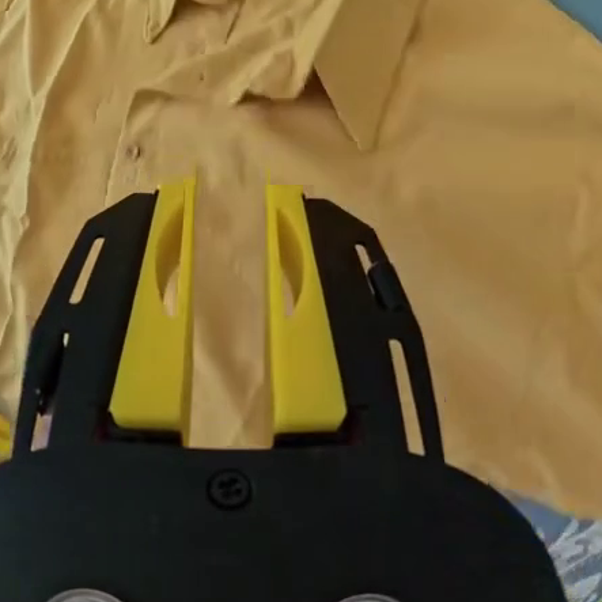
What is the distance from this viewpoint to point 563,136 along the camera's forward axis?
0.694ft

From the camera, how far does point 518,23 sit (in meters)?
0.202

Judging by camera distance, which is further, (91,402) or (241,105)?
(241,105)

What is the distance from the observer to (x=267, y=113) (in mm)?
253

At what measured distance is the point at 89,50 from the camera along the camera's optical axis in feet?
0.895

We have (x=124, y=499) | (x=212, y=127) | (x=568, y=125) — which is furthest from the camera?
(x=212, y=127)

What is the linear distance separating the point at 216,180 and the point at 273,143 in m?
0.052

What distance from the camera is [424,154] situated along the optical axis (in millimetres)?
239

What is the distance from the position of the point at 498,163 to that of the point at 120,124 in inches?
12.05

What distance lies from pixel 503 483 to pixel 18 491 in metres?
0.292

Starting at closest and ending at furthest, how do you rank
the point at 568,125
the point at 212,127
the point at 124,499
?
the point at 124,499 < the point at 568,125 < the point at 212,127

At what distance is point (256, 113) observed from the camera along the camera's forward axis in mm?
254

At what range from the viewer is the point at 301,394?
2.81 inches

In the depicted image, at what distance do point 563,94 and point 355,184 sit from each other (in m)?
0.161

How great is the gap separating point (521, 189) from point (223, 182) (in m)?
0.211

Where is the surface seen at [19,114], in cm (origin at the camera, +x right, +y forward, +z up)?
(-30.7, 30.4, 19.0)

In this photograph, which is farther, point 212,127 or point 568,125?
point 212,127

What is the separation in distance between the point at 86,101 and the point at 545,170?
0.390 m

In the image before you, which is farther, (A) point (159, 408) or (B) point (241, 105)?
(B) point (241, 105)

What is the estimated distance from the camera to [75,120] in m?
0.291

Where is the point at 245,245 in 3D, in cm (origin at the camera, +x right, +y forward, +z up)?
(-4.0, 27.4, 4.0)

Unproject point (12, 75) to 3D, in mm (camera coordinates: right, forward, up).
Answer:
(-331, 299, 245)

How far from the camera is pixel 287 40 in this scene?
0.239 meters
